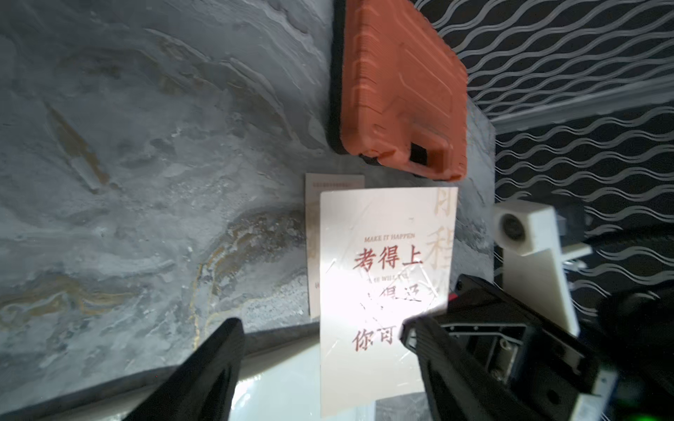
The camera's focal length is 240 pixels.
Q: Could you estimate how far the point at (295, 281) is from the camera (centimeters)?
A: 23.8
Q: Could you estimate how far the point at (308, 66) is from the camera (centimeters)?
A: 25.7
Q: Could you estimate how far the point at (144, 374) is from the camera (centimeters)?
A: 15.9
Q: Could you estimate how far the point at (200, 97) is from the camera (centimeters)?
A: 18.6
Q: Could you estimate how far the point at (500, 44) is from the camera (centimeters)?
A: 46.4
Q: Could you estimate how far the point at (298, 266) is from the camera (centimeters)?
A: 24.1
